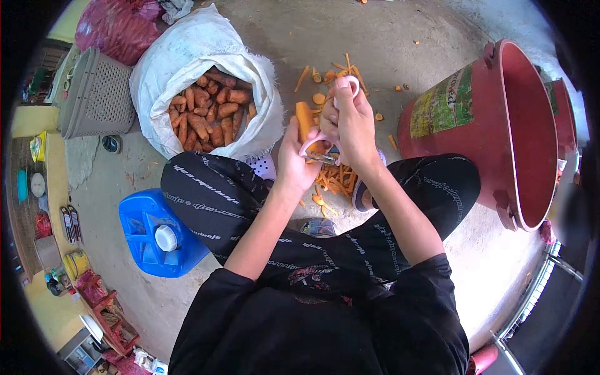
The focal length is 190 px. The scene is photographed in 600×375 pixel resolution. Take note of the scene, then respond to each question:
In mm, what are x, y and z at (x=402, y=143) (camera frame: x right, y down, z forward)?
(371, -165, 625)

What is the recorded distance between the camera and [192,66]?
0.428 metres

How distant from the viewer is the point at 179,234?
0.438 meters

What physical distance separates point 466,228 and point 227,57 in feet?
4.167

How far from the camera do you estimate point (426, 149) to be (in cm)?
45.6

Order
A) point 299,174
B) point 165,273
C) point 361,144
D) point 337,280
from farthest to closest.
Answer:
point 165,273 > point 337,280 > point 299,174 > point 361,144

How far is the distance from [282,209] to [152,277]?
3.757 feet

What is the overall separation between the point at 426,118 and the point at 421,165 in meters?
0.191

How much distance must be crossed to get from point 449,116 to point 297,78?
0.551 metres

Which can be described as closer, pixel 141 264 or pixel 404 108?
pixel 141 264

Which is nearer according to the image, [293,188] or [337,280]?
[293,188]

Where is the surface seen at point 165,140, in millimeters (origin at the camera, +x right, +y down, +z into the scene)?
(-471, -165, 529)

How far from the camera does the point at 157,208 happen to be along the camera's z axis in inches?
15.70

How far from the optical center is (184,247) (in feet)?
1.481

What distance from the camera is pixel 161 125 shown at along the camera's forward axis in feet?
1.690

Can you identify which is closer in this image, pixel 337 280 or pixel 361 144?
pixel 361 144

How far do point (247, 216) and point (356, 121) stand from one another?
0.831ft

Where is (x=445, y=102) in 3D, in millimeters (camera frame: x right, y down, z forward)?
(345, -205, 330)

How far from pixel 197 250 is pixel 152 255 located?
155 mm

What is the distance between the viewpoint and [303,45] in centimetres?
62.5

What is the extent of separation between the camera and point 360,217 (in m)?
0.720

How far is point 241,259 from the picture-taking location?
0.991 ft

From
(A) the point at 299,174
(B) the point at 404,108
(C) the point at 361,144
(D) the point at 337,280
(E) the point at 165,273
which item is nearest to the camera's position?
(C) the point at 361,144
